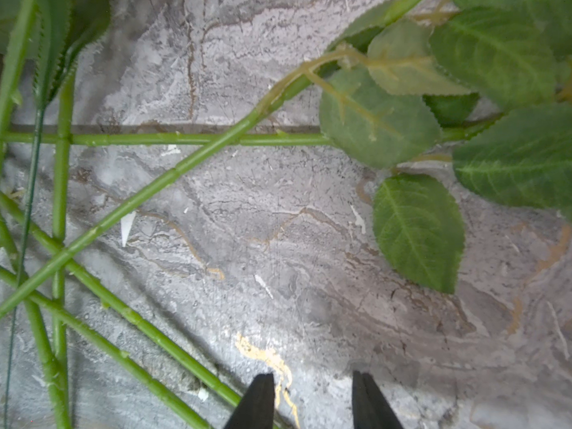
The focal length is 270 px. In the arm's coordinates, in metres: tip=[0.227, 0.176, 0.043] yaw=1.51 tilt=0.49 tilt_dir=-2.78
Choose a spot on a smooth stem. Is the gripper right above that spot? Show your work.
Smooth stem: pixel (19, 35)
Going straight down, the gripper lands at: (333, 343)
Offset right in the image ≈ -0.120 m
Offset up in the image ≈ 0.122 m
Image right, in the arm's axes = (cos(yaw), sin(yaw)) = (cos(1.51), sin(1.51)) = (0.061, 0.998)
Image up, in the arm's axes = (-sin(yaw), cos(yaw)) = (-0.998, 0.061)
Move = offset right × image right + offset up × image up = -0.120 × (0.061, 0.998) + 0.122 × (-0.998, 0.061) = (-0.129, -0.112) m
Target = tip + move = (0.227, 0.176) + (-0.129, -0.112) = (0.098, 0.064) m
Length of the move = √((-0.129)² + (-0.112)²) = 0.171 m
Lined up (within 0.02 m)? 0.171 ≥ 0.02, so no
